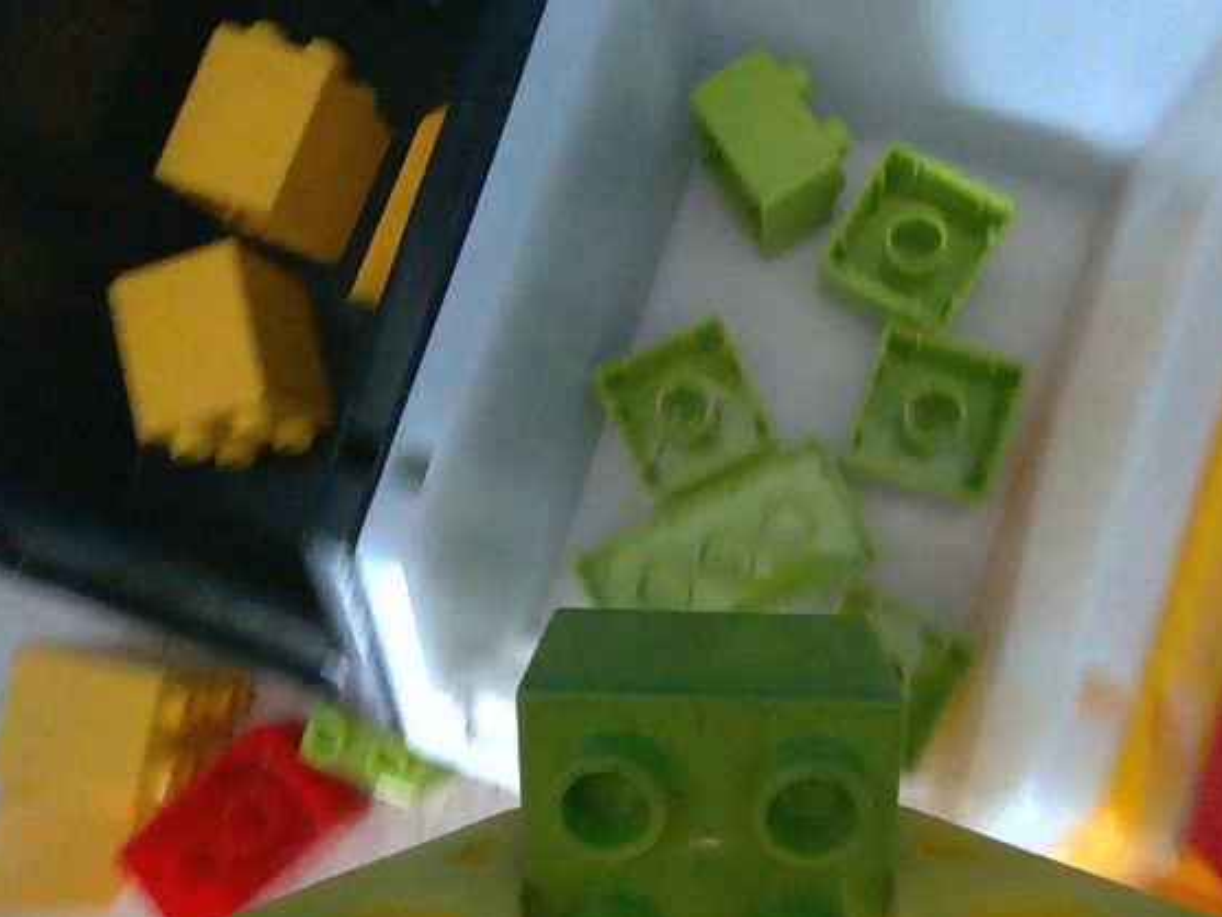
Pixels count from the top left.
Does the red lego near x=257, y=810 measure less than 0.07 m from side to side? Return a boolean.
true

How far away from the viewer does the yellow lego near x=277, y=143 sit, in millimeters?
196 mm

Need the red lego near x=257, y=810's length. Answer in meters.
0.049 m

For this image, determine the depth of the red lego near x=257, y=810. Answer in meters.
0.199 m

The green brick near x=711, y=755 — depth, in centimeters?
7.1 cm

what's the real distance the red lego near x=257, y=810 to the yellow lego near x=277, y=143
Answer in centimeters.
15.5 cm

